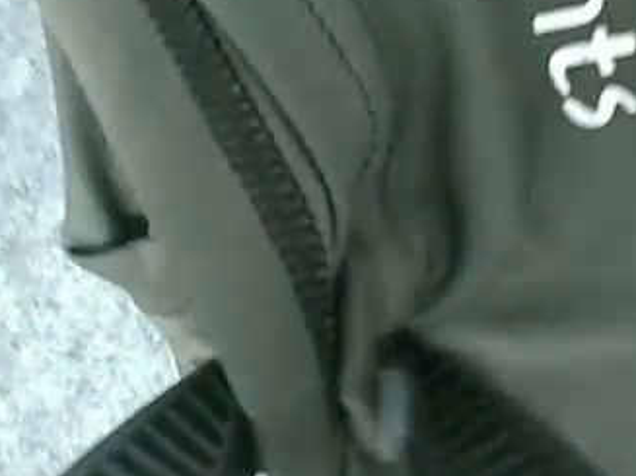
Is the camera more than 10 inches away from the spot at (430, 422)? no
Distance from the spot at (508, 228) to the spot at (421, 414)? 2 inches
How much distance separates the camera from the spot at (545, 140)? 6 inches
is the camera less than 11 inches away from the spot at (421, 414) yes
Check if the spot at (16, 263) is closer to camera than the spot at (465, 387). no
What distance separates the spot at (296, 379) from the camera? 5 inches
